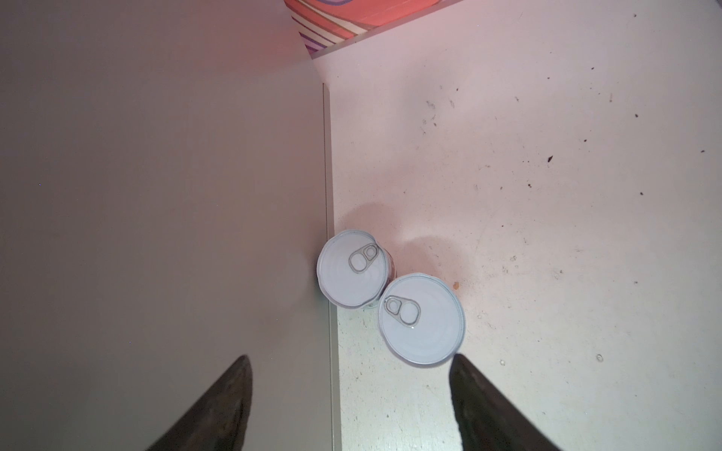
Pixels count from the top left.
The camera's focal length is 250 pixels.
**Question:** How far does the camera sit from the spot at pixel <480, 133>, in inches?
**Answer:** 12.4 inches

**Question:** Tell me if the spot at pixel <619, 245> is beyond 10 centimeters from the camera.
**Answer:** yes

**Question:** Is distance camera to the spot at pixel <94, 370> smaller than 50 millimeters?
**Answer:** no

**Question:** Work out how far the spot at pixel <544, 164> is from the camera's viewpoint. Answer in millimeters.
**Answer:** 281 millimeters

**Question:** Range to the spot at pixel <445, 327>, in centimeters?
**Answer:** 21.6 centimeters

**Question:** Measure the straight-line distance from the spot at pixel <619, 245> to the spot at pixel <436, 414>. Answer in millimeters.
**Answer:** 235 millimeters

